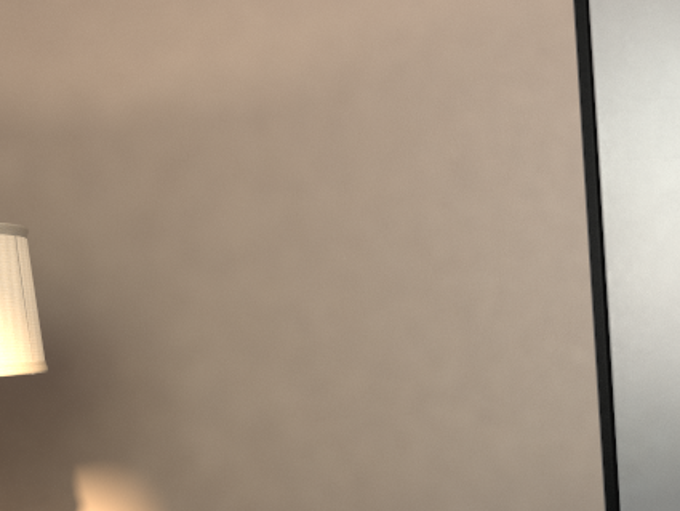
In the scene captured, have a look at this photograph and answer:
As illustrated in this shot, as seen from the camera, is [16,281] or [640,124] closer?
[16,281]

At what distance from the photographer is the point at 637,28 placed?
9.76 feet

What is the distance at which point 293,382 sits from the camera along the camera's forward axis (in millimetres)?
3091

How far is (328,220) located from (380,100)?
0.28 meters

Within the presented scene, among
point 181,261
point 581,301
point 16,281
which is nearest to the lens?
point 16,281

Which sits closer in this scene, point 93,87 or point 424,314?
point 424,314

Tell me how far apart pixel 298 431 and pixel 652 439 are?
77 cm

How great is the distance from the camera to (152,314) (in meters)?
3.18

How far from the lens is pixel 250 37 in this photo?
3.14 m

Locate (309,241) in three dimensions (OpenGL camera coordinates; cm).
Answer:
(-6, 3, -309)

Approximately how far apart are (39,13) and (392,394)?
1154mm

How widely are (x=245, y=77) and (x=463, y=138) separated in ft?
1.64

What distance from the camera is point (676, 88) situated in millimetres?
2947

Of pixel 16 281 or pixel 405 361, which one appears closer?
pixel 16 281

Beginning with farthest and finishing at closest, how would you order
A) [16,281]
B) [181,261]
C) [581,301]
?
[181,261]
[581,301]
[16,281]

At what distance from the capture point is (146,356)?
318 cm

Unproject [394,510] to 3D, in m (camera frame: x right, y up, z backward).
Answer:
(0.12, -0.55, -3.02)

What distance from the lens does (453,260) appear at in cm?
301

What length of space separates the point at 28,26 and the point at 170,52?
1.10 ft

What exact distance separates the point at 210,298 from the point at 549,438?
0.80m

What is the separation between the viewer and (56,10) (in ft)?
10.7

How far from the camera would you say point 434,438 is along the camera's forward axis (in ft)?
9.86

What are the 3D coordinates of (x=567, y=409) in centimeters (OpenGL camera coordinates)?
(48, -32, -293)
